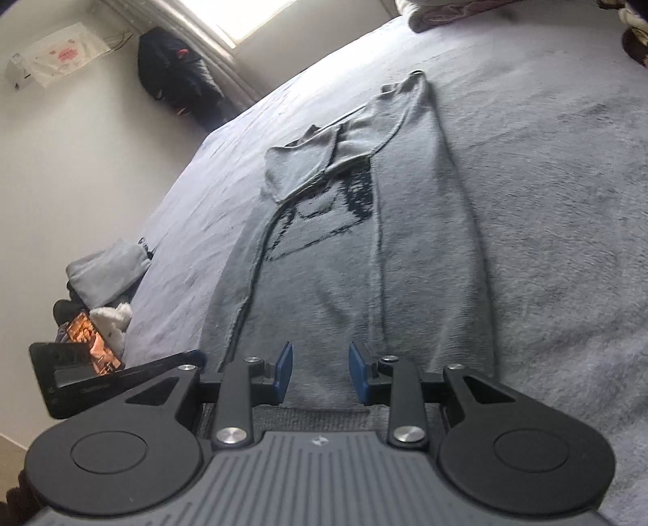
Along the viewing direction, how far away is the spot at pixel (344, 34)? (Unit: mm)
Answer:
Approximately 1856 millimeters
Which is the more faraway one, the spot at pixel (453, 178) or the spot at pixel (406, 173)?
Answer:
The spot at pixel (406, 173)
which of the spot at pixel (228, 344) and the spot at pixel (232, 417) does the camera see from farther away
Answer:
The spot at pixel (228, 344)
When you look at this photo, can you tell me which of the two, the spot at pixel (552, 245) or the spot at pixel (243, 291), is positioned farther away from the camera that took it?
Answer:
The spot at pixel (243, 291)
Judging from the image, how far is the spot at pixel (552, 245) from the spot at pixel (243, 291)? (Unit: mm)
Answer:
Approximately 291 millimeters
